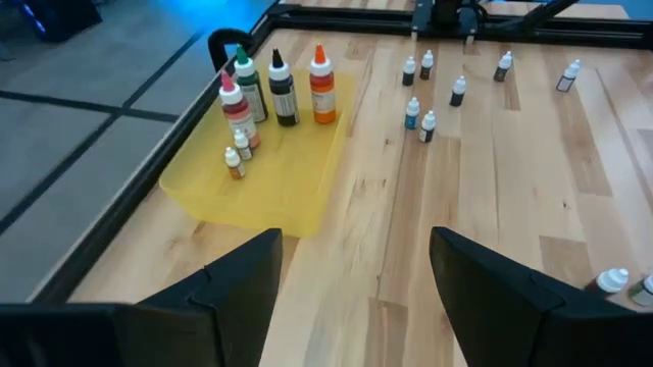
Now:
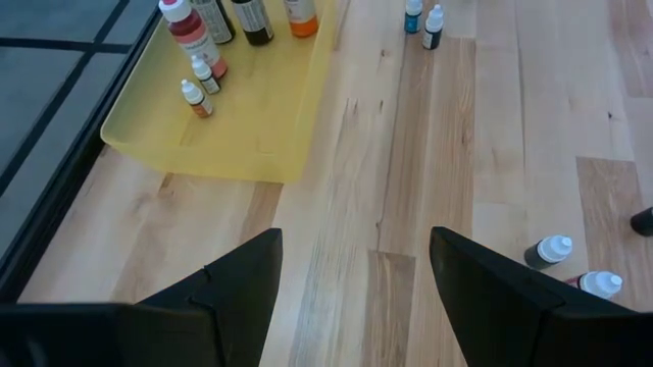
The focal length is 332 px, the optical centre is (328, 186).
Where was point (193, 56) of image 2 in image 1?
[237, 130]
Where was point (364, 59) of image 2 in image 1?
[372, 145]
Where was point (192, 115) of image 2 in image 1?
[227, 176]
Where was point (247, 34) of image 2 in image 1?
[278, 117]
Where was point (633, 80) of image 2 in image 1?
[580, 180]
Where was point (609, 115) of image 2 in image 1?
[564, 205]
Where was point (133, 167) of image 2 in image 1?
[171, 213]
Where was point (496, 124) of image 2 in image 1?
[476, 205]
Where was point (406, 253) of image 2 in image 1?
[401, 302]
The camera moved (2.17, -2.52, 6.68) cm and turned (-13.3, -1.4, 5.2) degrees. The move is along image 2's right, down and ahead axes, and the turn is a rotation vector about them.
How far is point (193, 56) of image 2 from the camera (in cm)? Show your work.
Same point in image 1: (237, 130)
Lens distortion: small
Without the rotation = (237, 130) rotated by (13.3, 1.4, -5.2) degrees = (231, 56)
Shift in x = 231 − 193 = 38 px
Pixels from centre = 231 − 328 = -97 px
Depth = (focal length × move right − pixels from centre × move ahead) ÷ shift = (332 × 2.17 − (-97) × 6.68) ÷ 38 = (720.44 − (-647.96)) ÷ 38 = 1368.4 ÷ 38 = 36.0 cm
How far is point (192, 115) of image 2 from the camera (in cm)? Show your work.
Same point in image 1: (227, 176)
Lens distortion: small
Without the rotation = (227, 176) rotated by (13.3, 1.4, -5.2) degrees = (229, 107)
Shift in x = 229 − 192 = 37 px
Pixels from centre = 229 − 328 = -99 px
Depth = (focal length × move right − pixels from centre × move ahead) ÷ shift = (332 × 2.17 − (-99) × 6.68) ÷ 37 = (720.44 − (-661.32)) ÷ 37 = 1381.76 ÷ 37 = 37.3 cm
